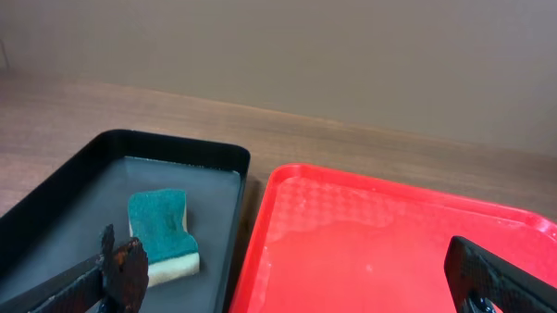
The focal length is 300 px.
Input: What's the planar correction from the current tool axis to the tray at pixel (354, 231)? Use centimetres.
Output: right 6.8 centimeters and down 16.7 centimeters
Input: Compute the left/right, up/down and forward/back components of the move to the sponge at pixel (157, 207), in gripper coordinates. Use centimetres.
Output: left 13.1 centimeters, down 10.5 centimeters and forward 15.8 centimeters
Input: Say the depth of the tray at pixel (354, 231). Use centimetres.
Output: 34.6 centimeters
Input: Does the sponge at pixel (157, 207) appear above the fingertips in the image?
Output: yes
